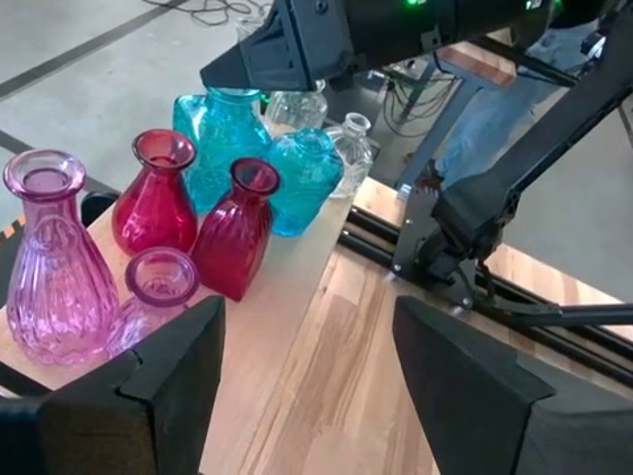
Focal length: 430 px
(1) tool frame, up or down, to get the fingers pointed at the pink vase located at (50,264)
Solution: down
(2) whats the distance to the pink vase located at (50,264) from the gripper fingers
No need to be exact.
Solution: 18 centimetres
